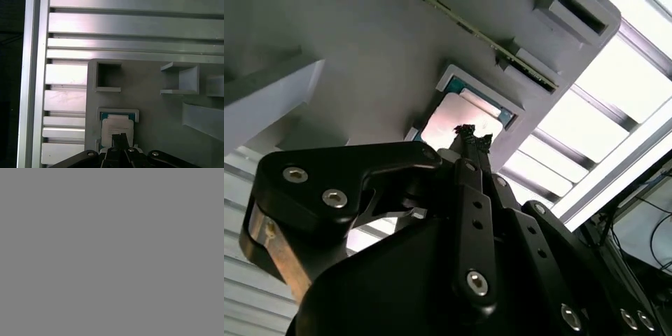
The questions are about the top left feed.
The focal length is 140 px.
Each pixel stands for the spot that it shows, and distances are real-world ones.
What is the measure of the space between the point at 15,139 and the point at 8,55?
64.3 cm

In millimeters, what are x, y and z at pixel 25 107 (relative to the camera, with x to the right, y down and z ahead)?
(-130, 34, 208)

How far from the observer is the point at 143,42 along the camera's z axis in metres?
0.213

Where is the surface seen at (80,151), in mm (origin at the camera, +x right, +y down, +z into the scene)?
(-47, 99, 206)

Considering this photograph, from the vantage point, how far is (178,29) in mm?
213

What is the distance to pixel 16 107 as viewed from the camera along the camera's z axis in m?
1.048

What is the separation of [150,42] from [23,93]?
20.7 centimetres

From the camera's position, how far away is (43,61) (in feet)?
0.692

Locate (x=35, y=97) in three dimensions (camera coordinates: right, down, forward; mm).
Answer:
(-115, 18, 209)

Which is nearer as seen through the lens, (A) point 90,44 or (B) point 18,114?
(A) point 90,44

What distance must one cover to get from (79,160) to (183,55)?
202 mm

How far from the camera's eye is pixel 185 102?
0.203 metres

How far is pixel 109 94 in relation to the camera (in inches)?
7.98

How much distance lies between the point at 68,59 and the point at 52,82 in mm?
43

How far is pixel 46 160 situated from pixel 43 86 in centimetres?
11.2

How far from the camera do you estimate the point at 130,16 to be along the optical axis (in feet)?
0.700

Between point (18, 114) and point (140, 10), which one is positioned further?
point (18, 114)

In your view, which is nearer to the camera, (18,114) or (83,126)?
(83,126)

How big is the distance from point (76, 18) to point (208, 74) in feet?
0.714

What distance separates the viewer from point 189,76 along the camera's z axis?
17.7 centimetres

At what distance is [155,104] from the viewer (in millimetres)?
203
